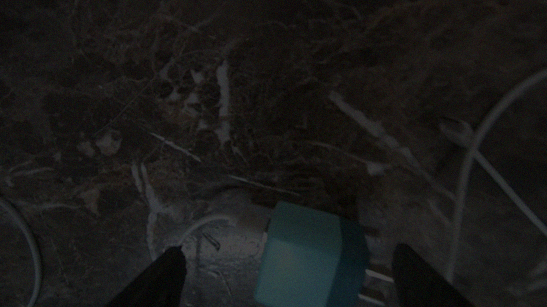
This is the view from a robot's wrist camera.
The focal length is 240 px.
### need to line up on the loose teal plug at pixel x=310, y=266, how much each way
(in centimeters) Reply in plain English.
Needs 1 centimetre right and 1 centimetre down to point at the loose teal plug at pixel x=310, y=266.

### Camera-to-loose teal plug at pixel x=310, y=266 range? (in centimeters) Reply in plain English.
Around 10 centimetres.

